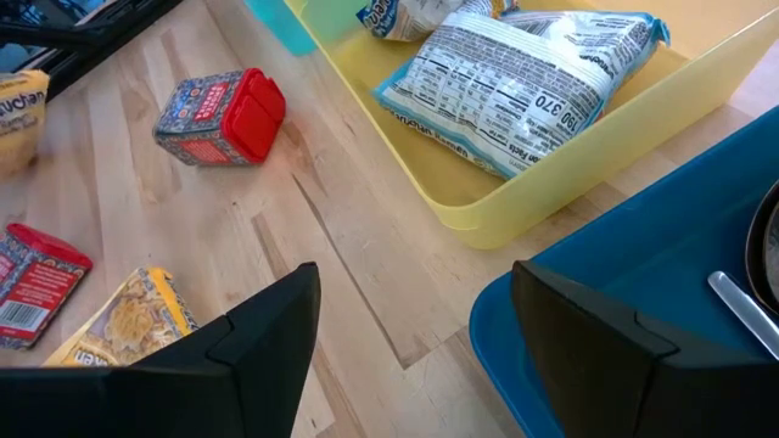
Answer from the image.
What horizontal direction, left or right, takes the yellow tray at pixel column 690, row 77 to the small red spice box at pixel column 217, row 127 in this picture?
Left.
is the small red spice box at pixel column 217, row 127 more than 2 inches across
Yes.
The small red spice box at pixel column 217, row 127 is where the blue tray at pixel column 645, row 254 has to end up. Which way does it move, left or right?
Left.
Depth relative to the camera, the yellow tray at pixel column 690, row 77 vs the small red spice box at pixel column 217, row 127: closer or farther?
Closer.
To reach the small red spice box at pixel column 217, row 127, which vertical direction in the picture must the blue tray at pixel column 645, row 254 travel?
Up.
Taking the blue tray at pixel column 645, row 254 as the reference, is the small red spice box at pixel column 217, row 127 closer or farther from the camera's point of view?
Farther.
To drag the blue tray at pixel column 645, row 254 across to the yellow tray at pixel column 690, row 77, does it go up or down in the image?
Up.
